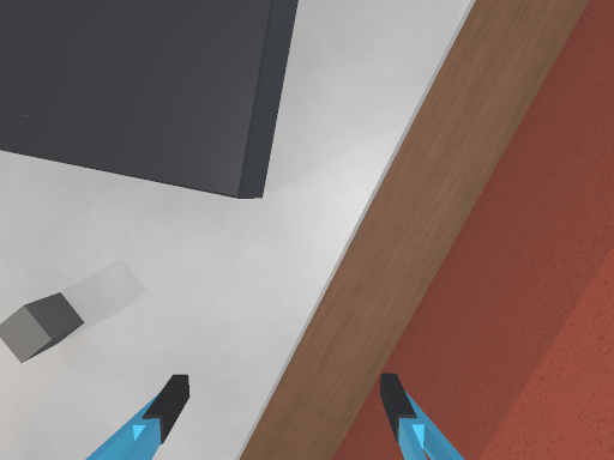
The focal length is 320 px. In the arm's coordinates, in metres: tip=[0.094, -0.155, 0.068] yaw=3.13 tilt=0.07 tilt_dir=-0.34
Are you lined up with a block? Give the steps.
Block: at (38, 326)
Spot straight below the gripper: (293, 351)
Gap right in the picture ≈ -0.112 m
Gap up in the picture ≈ 0.019 m
Picture right, in the arm's axes = (cos(yaw), sin(yaw)) = (cos(3.13), sin(3.13)) = (-1.000, 0.012)
Picture up, in the arm's axes = (-sin(yaw), cos(yaw)) = (-0.012, -1.000)
Move = gap right × picture right + gap up × picture up = -0.112 × (-1.000, 0.012) + 0.019 × (-0.012, -1.000) = (0.112, -0.020) m
Target = tip + move = (0.094, -0.155) + (0.112, -0.020) = (0.206, -0.175) m
Distance to move = √(0.112² + (-0.020)²) = 0.114 m
Lined up (within 0.02 m)? 0.114 ≥ 0.02, so no
